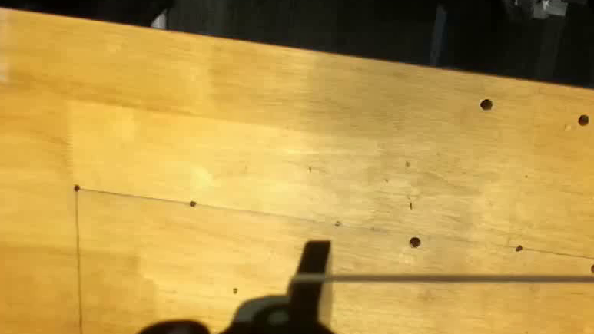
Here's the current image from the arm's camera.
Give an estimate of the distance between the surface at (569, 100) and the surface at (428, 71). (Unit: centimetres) 11.7 cm
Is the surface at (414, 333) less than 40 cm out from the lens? no
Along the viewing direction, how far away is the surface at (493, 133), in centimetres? 44.9 cm
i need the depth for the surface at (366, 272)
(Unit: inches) 19.6 in
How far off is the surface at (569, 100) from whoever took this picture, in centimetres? 43.2 cm
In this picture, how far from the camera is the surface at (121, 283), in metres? 0.545 m
